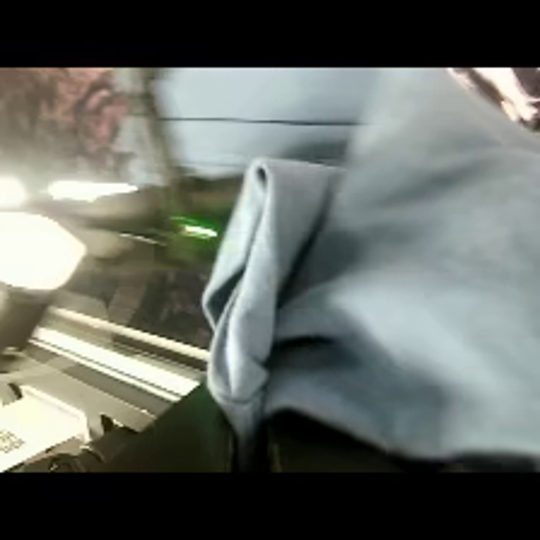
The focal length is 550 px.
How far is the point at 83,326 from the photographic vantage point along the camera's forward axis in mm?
794

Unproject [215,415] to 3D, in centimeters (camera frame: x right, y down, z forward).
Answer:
(-0.5, 3.0, 14.5)

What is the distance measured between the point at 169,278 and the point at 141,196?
9.5cm

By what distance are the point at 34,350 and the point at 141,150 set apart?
0.478m

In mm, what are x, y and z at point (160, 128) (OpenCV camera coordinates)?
(-74, -171, 552)

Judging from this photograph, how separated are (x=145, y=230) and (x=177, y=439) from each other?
0.505 m

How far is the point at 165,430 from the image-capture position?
0.135 m

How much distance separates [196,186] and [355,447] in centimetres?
44.3

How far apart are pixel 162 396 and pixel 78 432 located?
0.230 m

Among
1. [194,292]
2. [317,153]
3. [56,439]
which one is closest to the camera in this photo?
[317,153]

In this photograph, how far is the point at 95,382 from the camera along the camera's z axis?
2.628 ft

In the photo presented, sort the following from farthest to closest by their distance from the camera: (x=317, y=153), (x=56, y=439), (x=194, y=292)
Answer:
1. (x=56, y=439)
2. (x=194, y=292)
3. (x=317, y=153)

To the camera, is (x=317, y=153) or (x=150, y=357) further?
(x=150, y=357)

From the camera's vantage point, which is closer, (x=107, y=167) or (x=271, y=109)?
(x=271, y=109)

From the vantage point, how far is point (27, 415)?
35.86 inches

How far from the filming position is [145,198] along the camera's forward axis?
1.966 ft

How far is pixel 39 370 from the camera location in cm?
89.6

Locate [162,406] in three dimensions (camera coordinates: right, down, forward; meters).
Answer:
(-0.091, 0.134, 0.697)

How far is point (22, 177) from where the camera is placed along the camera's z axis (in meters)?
0.785

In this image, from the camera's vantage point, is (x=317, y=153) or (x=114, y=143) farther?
(x=114, y=143)

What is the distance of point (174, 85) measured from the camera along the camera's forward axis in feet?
1.722

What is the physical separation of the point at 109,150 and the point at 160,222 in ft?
0.369

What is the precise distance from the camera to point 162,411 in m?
0.699
